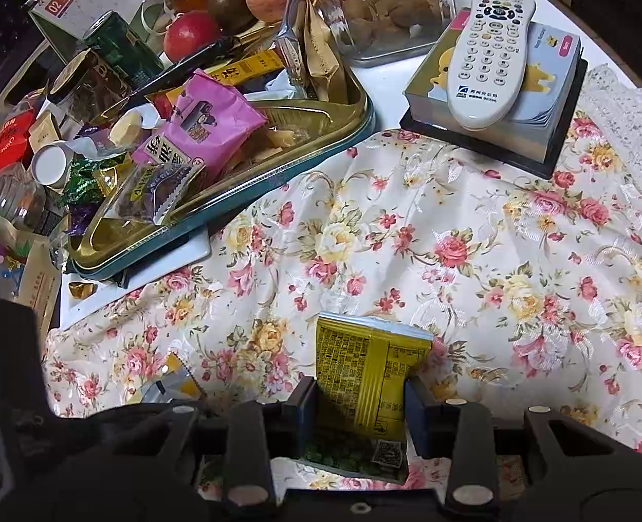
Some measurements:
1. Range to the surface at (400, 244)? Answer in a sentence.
The camera's distance to the surface at (400, 244) comes out to 24.3 cm.
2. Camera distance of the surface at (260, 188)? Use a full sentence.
Looking through the camera, the surface at (260, 188) is about 28.1 cm away.
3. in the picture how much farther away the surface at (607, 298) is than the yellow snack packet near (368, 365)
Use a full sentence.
With the yellow snack packet near (368, 365) set to zero depth, the surface at (607, 298) sits at 5.3 cm.
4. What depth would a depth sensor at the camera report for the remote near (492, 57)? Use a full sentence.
The z-distance from the camera to the remote near (492, 57) is 21.1 cm.
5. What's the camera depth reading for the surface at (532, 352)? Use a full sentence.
The surface at (532, 352) has a depth from the camera of 19.9 cm.
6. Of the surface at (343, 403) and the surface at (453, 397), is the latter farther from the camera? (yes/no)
Yes
